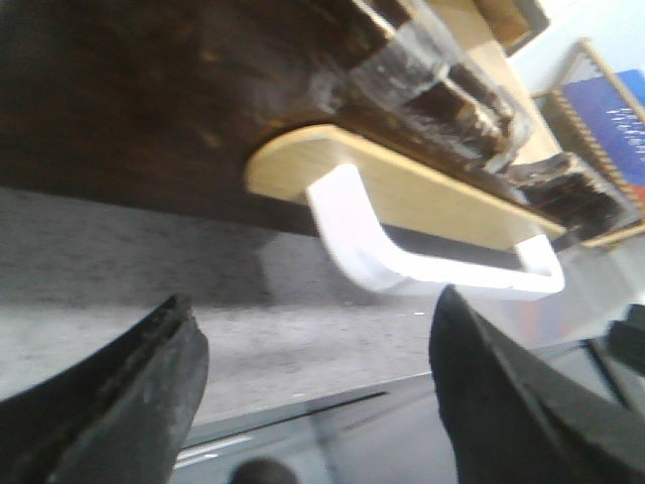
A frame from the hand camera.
[INFO] measured depth of the point at (36, 270): 0.208 m.
[INFO] closest to lens, the point at (444, 396) or the point at (117, 284): The point at (444, 396).
[INFO] camera range to the point at (588, 213): 0.245 m.
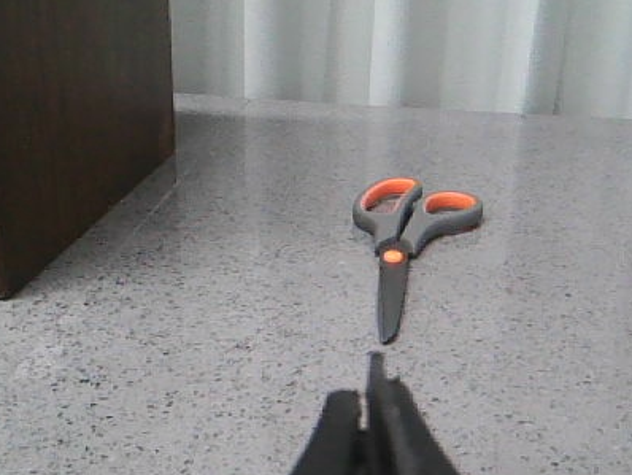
[INFO] measured depth of the point at (0, 318): 0.352 m.
[INFO] closest to lens, the point at (167, 72) or the point at (321, 72): The point at (167, 72).
[INFO] camera range to the point at (543, 70): 0.750 m.
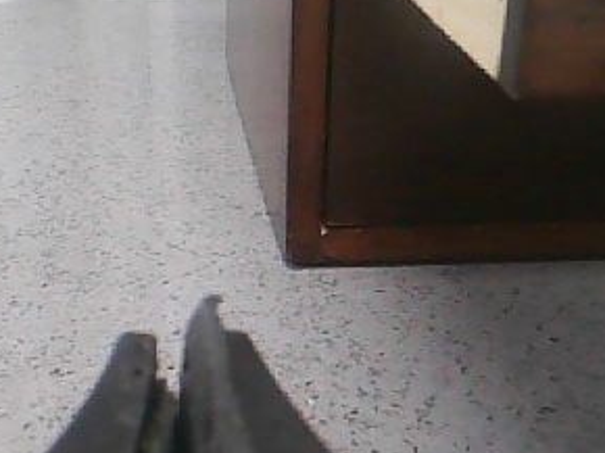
[INFO] measured depth of the point at (526, 358): 0.309 m.
[INFO] closest to lens, the point at (553, 433) or the point at (345, 324): The point at (553, 433).
[INFO] camera range to the point at (330, 239): 0.350 m.
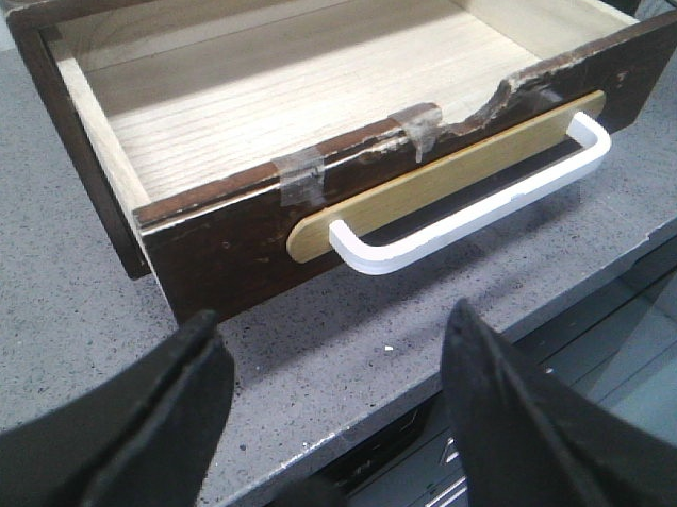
[INFO] measured depth of the point at (219, 242): 0.208 m.
[INFO] closest to lens, the point at (567, 79) or the point at (420, 402): The point at (567, 79).
[INFO] camera range to the point at (504, 480): 0.088 m.
